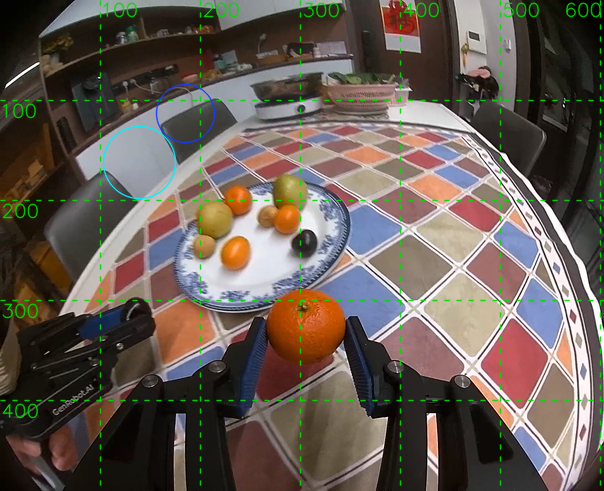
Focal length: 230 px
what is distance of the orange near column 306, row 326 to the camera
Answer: About 104 mm.
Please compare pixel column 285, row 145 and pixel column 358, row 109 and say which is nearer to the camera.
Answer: Pixel column 285, row 145 is closer.
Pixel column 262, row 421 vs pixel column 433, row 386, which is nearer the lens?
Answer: Pixel column 433, row 386, it seems.
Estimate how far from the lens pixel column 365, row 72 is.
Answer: Estimated at 1570 mm.
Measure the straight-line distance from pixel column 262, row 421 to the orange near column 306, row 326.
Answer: Roughly 102 mm.
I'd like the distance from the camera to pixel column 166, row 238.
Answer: 317 mm or so.
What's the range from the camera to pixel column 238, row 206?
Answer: It's roughly 293 mm from the lens.
